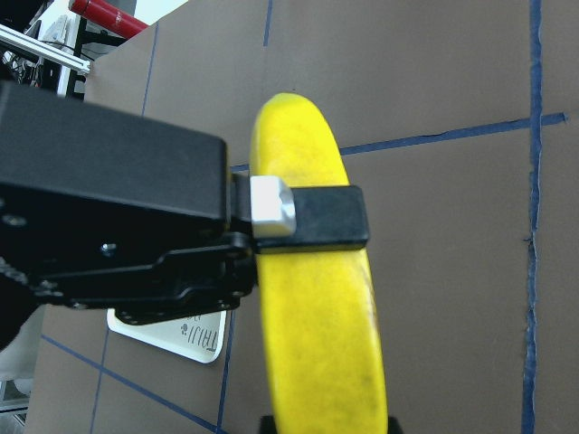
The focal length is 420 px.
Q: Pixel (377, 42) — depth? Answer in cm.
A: 53.5 cm from the camera.
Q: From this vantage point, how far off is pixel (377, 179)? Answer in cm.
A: Maybe 49.8 cm.
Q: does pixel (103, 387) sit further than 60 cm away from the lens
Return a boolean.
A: true
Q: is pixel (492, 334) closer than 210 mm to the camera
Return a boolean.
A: false
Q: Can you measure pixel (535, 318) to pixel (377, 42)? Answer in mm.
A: Straight line: 370 mm.
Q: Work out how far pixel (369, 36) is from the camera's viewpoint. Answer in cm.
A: That's 54.5 cm.
